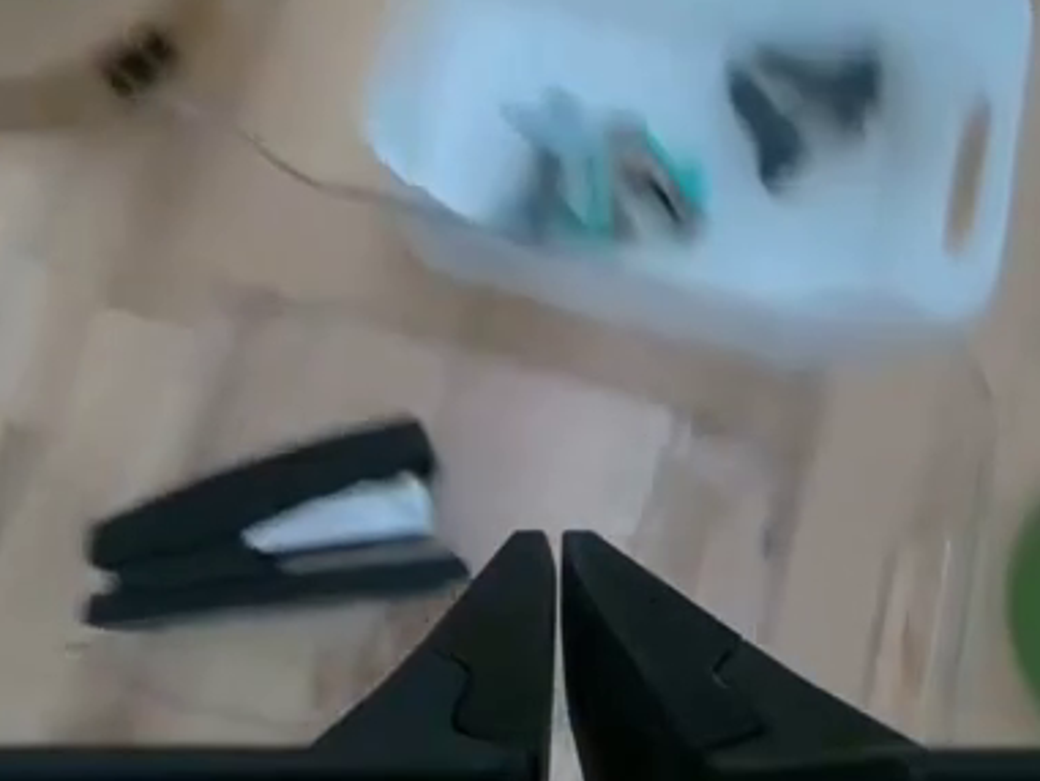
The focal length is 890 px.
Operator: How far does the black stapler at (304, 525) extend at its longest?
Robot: About 11.0cm.
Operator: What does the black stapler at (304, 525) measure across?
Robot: About 4.8cm.
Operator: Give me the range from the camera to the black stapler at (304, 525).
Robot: About 30.0cm.
